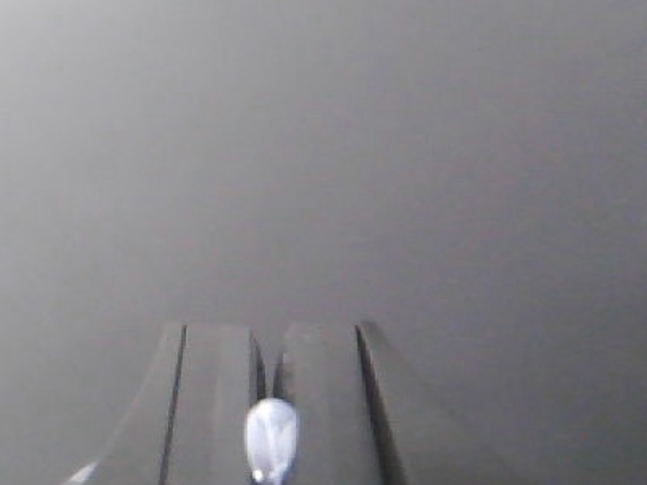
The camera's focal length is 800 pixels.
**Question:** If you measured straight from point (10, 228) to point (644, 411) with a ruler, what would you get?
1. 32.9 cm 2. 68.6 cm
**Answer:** 1

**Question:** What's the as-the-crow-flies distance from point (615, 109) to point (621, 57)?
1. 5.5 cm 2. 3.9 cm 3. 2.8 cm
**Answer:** 3

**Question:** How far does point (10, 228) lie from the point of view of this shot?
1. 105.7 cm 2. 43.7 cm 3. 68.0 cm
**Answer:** 2

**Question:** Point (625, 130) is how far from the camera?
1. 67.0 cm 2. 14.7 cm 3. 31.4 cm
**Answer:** 3

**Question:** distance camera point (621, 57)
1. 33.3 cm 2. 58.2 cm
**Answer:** 1

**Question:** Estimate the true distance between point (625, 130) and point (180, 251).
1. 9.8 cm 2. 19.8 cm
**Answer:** 2

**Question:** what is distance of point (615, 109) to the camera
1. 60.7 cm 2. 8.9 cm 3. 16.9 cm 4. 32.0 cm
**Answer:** 4

